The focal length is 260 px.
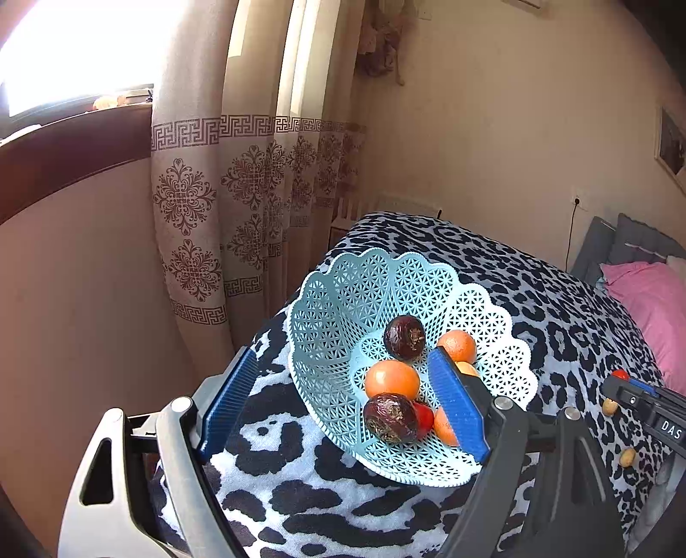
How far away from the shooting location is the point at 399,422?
14.1 centimetres

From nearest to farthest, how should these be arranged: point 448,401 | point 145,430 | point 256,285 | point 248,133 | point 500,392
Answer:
point 145,430
point 448,401
point 500,392
point 248,133
point 256,285

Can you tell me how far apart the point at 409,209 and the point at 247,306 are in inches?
51.16

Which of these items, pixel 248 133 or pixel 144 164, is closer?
pixel 144 164

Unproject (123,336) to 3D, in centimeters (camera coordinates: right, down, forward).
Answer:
(-46.3, 11.7, 41.4)

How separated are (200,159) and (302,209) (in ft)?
2.223

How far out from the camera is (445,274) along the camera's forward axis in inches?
10.49

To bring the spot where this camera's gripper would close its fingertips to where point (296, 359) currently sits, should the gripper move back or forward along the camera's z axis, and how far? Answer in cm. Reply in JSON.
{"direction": "forward", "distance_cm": 2.9}

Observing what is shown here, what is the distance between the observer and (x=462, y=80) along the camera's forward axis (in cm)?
110.7

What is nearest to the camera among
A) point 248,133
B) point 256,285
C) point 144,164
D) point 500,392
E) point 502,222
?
point 500,392

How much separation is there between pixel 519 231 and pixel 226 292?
1.695m

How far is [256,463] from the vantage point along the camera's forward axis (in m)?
0.132

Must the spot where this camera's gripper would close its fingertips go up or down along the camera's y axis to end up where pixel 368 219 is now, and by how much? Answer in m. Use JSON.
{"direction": "up", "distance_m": 0.152}

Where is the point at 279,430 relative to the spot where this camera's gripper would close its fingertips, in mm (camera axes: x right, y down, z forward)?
(-42, 68, 27)

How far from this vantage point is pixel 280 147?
2.197 feet

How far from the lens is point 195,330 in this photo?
58.0 centimetres

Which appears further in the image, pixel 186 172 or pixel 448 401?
pixel 186 172

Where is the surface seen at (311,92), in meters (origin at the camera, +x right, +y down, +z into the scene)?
(-0.101, -0.662, 0.751)

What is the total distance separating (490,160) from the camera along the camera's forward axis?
130.6cm

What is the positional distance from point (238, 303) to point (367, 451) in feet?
1.968

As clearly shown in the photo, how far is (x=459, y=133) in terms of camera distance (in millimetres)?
1294

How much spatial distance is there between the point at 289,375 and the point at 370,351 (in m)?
0.078

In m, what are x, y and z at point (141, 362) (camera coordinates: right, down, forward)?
(-0.474, 0.193, 0.476)

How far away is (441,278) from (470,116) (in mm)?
1520

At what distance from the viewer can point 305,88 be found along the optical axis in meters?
0.708

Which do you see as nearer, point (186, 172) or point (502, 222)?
point (186, 172)

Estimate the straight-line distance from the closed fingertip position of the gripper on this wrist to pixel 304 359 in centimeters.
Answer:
5.3
